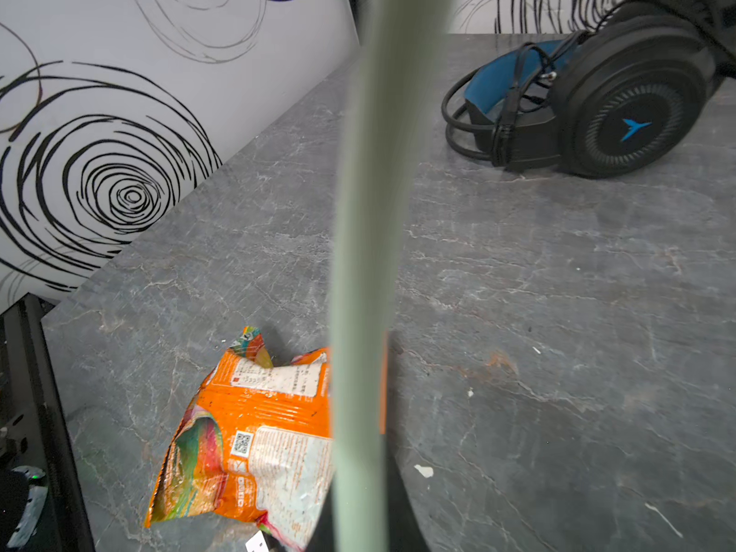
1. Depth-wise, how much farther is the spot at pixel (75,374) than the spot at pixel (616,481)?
~15.5 cm
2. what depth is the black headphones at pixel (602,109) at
~22.2 cm
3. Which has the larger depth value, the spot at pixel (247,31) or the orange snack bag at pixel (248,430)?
the spot at pixel (247,31)
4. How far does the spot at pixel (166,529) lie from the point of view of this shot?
~21.4 cm
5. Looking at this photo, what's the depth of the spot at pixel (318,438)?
~18.1 cm
